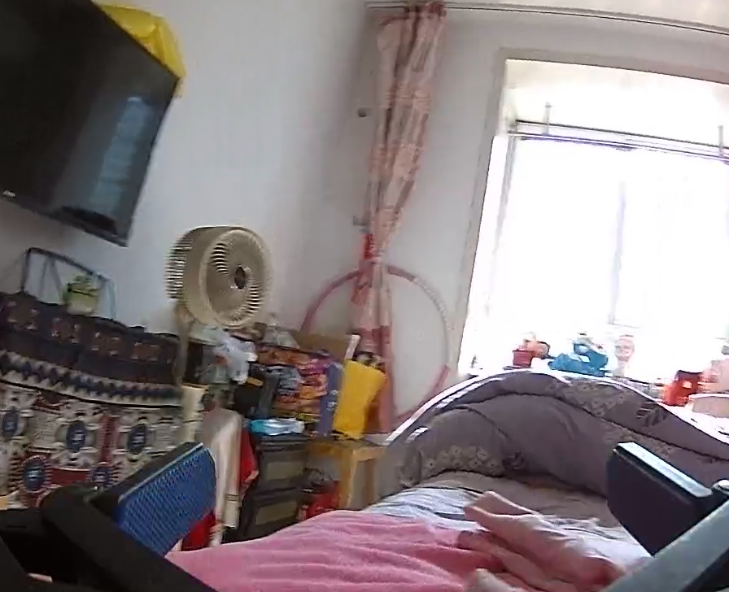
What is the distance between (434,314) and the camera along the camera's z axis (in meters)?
2.723

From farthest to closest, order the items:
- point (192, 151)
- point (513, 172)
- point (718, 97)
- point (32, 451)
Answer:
point (513, 172) → point (718, 97) → point (192, 151) → point (32, 451)

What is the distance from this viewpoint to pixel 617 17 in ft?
8.597

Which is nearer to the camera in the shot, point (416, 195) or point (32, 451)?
point (32, 451)

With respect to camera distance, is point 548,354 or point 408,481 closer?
point 408,481

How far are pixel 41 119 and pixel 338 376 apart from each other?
139.2cm

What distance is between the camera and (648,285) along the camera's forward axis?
311.0cm

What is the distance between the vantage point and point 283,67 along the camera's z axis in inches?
91.10

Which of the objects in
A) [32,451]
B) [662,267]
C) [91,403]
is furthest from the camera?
[662,267]

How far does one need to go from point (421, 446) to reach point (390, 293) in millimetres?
1668

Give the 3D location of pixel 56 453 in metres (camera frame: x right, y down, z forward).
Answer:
(-0.670, 0.332, 1.165)

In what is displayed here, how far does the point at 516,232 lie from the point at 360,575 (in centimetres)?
323.6

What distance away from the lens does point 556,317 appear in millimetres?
3247

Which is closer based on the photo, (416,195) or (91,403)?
(91,403)

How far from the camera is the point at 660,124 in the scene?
122.38 inches

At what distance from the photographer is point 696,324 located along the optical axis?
9.682ft

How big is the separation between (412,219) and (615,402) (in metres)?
1.813

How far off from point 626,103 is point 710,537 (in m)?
3.414

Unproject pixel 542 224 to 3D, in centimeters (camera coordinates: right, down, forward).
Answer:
(101.3, -41.7, 337.5)

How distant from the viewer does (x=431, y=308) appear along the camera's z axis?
8.954 feet

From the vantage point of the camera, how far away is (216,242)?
143.5 centimetres

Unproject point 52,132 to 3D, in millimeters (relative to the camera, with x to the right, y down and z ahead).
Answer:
(-724, -376, 1238)

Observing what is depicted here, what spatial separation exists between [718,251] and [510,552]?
3138 mm
